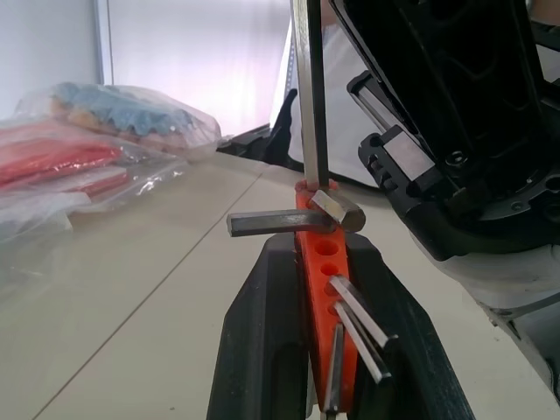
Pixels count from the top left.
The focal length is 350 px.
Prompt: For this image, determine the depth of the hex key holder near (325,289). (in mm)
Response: Roughly 66mm

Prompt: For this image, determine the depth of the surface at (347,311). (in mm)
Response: Roughly 62mm

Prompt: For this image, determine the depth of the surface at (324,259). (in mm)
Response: Roughly 71mm

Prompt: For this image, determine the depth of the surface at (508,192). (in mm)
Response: Roughly 84mm

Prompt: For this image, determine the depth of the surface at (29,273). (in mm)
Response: Roughly 328mm

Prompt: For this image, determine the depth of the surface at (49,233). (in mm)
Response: Roughly 385mm

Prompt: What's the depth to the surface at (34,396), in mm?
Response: Roughly 231mm

